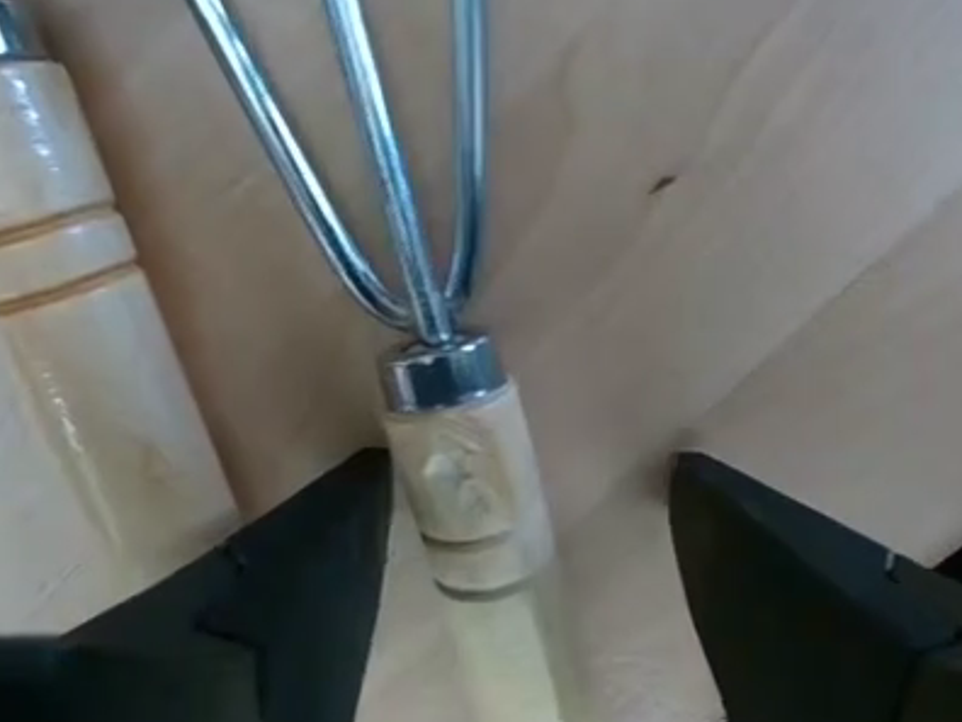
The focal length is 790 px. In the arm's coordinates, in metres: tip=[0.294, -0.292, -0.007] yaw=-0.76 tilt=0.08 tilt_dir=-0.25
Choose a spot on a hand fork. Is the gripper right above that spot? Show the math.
Hand fork: pixel (460, 475)
Spot straight below the gripper: (526, 485)
Error right in the image ≈ -0.010 m
Error up in the image ≈ 0.009 m
Image right, in the arm's axes = (cos(yaw), sin(yaw)) = (cos(-0.76), sin(-0.76)) = (0.725, -0.689)
Image up, in the arm's axes = (-sin(yaw), cos(yaw)) = (0.689, 0.725)
Move = error right × image right + error up × image up = -0.010 × (0.725, -0.689) + 0.009 × (0.689, 0.725) = (-0.001, 0.013) m
Goal = tip + move = (0.294, -0.292) + (-0.001, 0.013) = (0.293, -0.279) m
Distance to move = √((-0.001)² + 0.013²) = 0.013 m
Lined up (within 0.02 m)? 0.013 < 0.02, so yes
